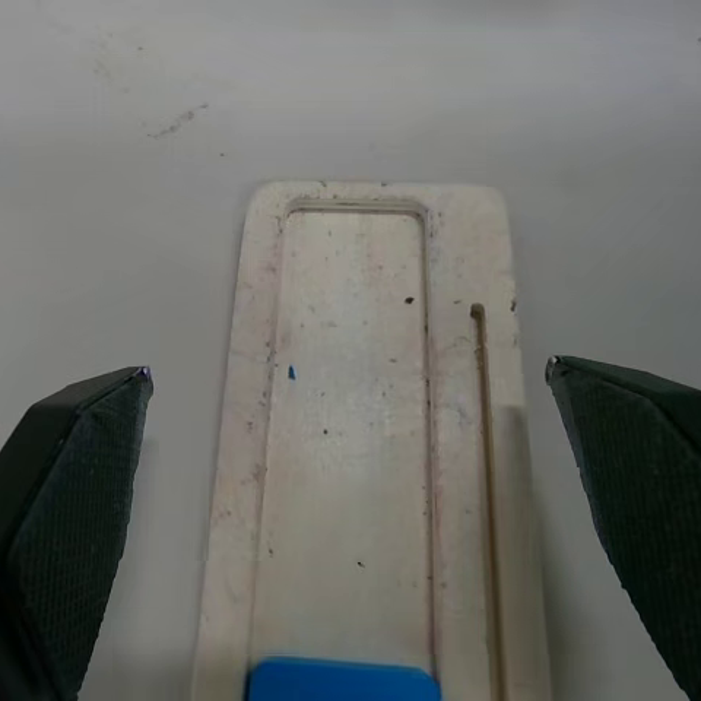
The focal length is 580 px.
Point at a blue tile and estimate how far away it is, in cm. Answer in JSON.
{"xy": [343, 681], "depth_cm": 9.2}
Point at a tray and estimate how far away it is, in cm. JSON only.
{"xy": [349, 440], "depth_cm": 11.4}
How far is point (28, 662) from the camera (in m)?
0.063
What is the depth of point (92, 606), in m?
0.075
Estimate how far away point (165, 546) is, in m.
0.107
